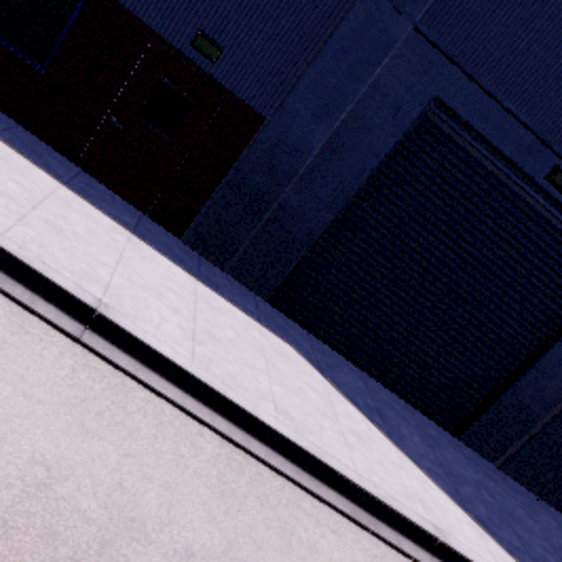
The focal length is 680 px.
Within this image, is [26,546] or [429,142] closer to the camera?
[26,546]

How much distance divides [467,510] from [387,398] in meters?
3.06

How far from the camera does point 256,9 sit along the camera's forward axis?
1162 cm

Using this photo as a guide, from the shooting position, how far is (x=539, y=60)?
12356 millimetres

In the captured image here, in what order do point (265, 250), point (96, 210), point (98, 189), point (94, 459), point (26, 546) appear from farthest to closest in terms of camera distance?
point (265, 250) > point (98, 189) > point (96, 210) > point (94, 459) > point (26, 546)

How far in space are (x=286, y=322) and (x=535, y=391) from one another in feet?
17.5

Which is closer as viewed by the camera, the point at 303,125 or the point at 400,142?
the point at 303,125

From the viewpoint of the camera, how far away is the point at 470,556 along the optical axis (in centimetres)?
844

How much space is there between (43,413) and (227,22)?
8.26 meters

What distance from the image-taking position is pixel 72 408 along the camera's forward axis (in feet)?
18.2

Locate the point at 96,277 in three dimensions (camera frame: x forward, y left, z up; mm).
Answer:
(7822, 2199, 13)

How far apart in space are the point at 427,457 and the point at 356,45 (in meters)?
6.68

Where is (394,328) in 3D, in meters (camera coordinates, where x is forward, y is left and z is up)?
(13.79, -2.12, -1.04)

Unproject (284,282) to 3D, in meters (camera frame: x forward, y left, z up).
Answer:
(12.92, 0.02, -0.10)

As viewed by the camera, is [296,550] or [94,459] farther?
[296,550]

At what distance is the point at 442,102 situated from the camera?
1247 centimetres

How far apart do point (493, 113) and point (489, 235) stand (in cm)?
218

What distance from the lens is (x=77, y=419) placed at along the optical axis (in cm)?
546

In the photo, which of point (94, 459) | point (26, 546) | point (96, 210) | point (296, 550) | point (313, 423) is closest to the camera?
point (26, 546)

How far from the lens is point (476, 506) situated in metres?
10.8

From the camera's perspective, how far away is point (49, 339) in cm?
634

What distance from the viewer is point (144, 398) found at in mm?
6669

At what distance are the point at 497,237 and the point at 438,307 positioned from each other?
1.60 metres
